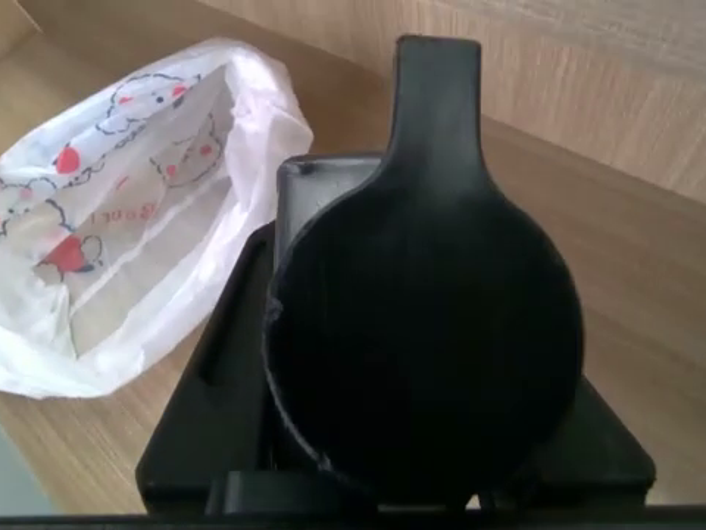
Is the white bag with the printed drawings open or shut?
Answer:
The white bag is open.
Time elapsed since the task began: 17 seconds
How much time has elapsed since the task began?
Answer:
The elapsed time is 17 seconds.
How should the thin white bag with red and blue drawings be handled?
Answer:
Pinch its rim gently
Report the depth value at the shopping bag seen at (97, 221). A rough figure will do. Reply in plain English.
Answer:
The camera is 436 mm from the shopping bag seen at (97, 221).
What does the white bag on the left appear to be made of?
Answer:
Thin plastic film
